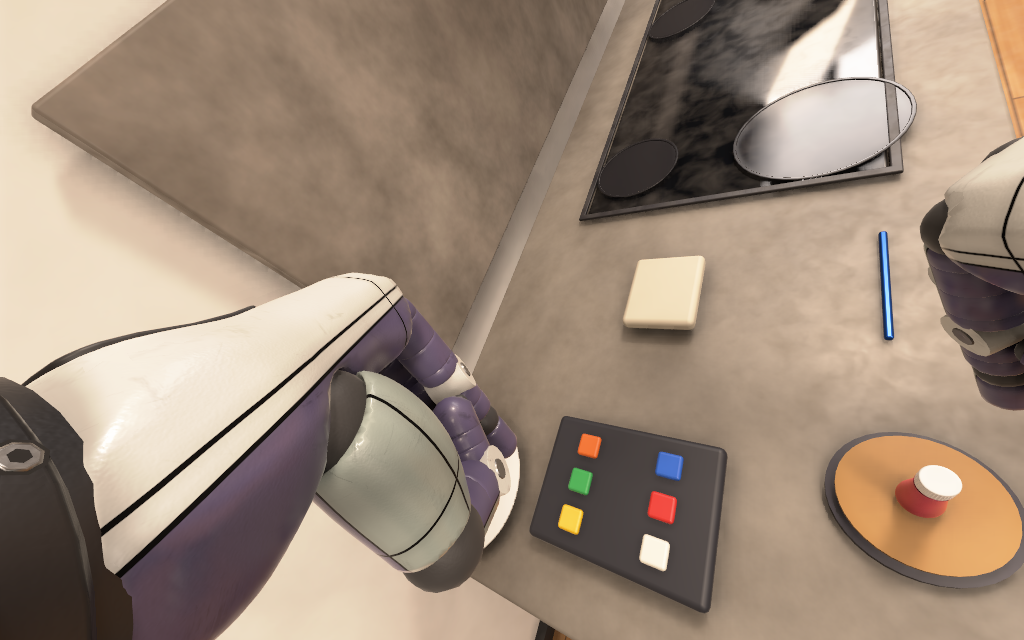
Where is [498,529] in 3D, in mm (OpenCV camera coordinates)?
(-18, 283, 515)

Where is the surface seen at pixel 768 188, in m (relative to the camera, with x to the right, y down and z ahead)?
(0.388, -0.199, 0.576)

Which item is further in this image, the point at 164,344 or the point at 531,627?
the point at 531,627

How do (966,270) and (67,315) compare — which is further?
(67,315)

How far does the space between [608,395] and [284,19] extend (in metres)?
0.70

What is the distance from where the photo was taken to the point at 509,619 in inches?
42.76

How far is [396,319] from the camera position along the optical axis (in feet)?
0.36

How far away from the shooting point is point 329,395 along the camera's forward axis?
0.239 ft

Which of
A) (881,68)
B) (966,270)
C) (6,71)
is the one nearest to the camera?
(966,270)

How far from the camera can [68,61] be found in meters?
0.42

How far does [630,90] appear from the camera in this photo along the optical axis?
0.93m

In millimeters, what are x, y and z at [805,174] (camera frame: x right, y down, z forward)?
(429, -213, 557)

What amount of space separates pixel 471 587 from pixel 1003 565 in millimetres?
953

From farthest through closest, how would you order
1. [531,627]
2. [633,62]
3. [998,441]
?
[531,627], [633,62], [998,441]

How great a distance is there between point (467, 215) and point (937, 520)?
2.563ft

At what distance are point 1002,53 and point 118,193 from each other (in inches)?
104.56

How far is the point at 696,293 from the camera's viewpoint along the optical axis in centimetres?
52.8

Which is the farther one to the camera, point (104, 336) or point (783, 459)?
point (104, 336)

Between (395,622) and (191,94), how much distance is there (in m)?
0.96

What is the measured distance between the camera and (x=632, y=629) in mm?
400

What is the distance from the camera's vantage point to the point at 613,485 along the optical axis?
45.8 centimetres

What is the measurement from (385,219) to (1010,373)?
690mm

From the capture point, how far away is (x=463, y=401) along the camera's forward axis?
0.14 meters
